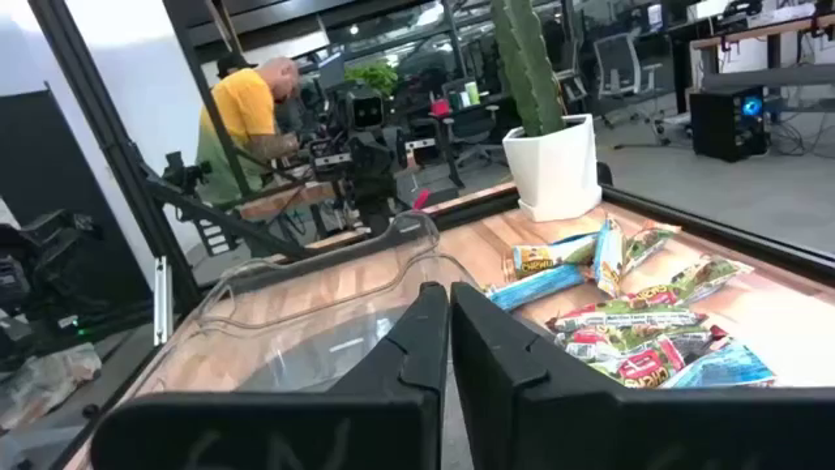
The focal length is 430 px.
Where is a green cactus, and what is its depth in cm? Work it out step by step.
Pixel: (523, 52)
Edge pixels: (506, 71), (548, 59)
Span in pixels = sqrt((548 - 506)**2 + (71 - 59)**2) = 44 px
Real span ~ 6.4 cm
Distance from the camera = focal length * real span / span in pixels = 430 * 6.4 / 44 = 62.5 cm
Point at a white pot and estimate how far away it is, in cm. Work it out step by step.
Pixel: (552, 161)
Edge pixels: (548, 135), (568, 217)
Span in pixels = sqrt((568 - 548)**2 + (217 - 135)**2) = 84 px
Real span ~ 13.3 cm
Distance from the camera = focal length * real span / span in pixels = 430 * 13.3 / 84 = 68.1 cm
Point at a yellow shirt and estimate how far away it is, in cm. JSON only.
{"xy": [242, 93], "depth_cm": 190.9}
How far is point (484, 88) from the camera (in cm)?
468.4
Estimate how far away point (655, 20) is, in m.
3.98
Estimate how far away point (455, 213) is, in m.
0.80
